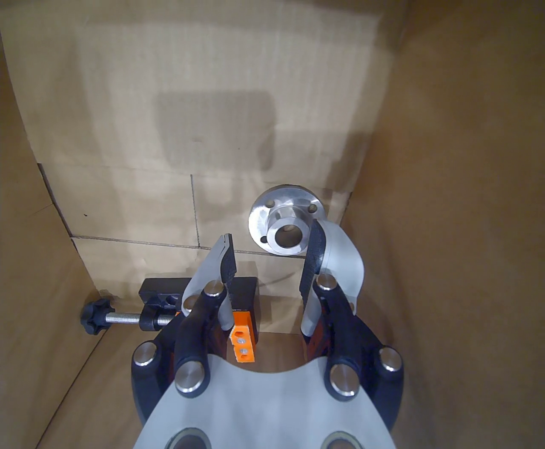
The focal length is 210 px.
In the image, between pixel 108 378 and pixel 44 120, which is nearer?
pixel 44 120

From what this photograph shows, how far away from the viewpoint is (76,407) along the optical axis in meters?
0.170

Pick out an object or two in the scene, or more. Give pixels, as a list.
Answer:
- orange block (242,339)
- metal flange (286,226)
- black screw clamp (158,297)

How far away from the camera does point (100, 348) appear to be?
21.5 cm

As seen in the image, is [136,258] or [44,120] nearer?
[44,120]

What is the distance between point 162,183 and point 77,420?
0.690 feet

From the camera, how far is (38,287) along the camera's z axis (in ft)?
0.519

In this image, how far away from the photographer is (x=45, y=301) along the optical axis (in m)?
0.164

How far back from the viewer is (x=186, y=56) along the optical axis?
4.78 inches

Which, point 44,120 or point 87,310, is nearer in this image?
point 44,120

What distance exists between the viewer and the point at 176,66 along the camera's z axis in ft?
0.408

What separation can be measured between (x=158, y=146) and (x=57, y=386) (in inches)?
8.72

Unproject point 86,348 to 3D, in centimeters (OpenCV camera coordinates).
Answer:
(-18.4, 11.8, 20.4)

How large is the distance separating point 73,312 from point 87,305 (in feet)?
0.042

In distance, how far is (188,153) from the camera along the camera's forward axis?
153 mm

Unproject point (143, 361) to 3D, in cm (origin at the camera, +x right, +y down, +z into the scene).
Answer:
(-4.1, 4.4, 6.9)

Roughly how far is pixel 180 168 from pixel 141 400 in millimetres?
140

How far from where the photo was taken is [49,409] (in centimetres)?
15.7
